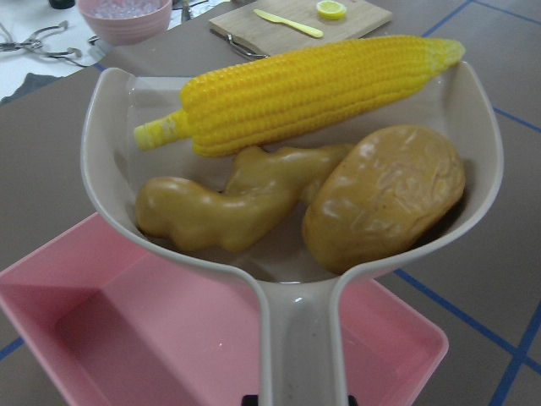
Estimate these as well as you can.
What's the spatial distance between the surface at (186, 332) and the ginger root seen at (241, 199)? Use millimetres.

269 millimetres

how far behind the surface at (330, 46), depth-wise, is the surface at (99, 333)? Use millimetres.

195 millimetres

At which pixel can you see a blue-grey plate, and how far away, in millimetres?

I don't see the blue-grey plate anywhere in the frame.

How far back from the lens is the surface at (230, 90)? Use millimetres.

199 millimetres

